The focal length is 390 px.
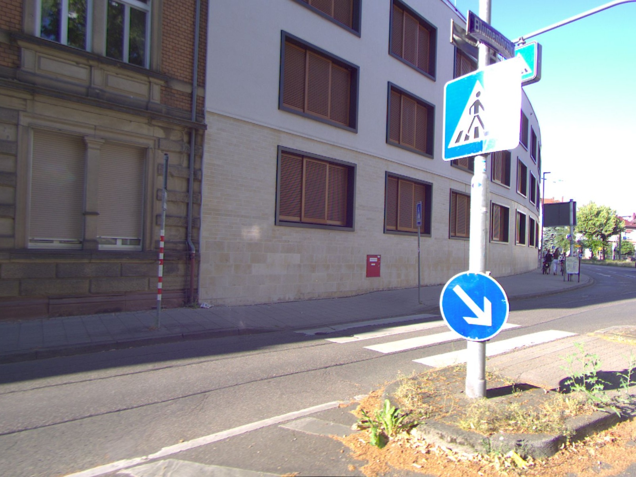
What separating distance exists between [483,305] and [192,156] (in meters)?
7.63

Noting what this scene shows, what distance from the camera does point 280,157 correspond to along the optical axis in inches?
430

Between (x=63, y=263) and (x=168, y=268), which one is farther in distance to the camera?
(x=168, y=268)

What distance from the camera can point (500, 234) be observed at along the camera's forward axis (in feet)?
72.1

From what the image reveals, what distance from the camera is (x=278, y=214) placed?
10872 mm

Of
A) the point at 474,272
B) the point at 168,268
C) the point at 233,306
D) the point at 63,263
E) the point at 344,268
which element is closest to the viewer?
the point at 474,272

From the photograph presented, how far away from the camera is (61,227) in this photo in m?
7.85

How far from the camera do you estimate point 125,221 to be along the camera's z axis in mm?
8557

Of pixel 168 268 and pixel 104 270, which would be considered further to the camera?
pixel 168 268

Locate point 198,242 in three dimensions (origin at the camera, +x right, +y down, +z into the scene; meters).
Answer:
(-2.78, 0.08, 9.18)

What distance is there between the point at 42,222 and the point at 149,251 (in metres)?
2.49

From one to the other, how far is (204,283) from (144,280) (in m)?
1.31

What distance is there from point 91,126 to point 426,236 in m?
11.7

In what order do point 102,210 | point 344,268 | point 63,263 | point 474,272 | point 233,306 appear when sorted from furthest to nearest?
point 344,268 → point 233,306 → point 102,210 → point 63,263 → point 474,272

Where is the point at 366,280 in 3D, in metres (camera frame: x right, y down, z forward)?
(1.62, 1.33, 12.94)

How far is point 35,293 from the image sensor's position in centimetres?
739

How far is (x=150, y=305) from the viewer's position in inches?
335

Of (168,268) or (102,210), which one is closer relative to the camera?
(102,210)

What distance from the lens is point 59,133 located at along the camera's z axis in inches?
308

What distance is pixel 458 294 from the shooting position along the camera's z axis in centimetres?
355

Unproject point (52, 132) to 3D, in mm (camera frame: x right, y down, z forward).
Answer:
(-5174, -1984, 7775)

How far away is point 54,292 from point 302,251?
19.3 feet

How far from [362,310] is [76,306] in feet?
20.1
